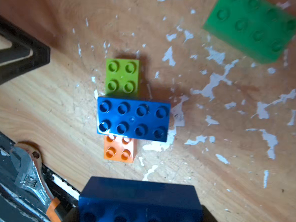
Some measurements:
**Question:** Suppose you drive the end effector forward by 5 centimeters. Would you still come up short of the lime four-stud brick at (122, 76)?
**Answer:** yes

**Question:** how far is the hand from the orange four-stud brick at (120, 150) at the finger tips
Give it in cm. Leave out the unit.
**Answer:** 8

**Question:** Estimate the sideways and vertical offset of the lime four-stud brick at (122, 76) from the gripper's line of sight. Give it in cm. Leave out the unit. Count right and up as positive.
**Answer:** [-2, 5]

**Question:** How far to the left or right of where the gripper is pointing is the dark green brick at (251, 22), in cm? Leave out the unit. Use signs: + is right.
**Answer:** 9

